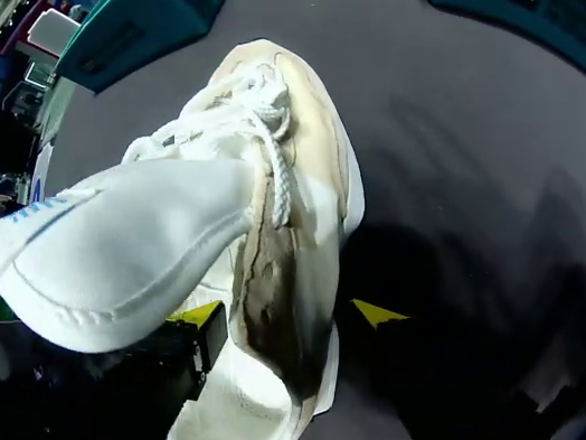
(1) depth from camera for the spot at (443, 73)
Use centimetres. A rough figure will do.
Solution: About 14 centimeters.
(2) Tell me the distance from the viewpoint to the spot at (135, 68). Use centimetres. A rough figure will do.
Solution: The spot at (135, 68) sits about 29 centimeters away.
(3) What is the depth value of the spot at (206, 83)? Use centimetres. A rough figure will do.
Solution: 22 centimeters from the camera.
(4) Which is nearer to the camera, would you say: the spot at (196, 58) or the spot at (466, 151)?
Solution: The spot at (466, 151), I think.
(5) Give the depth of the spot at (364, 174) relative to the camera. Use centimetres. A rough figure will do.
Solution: Looks like 16 centimeters.
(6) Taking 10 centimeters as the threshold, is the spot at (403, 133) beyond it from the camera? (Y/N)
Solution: Y
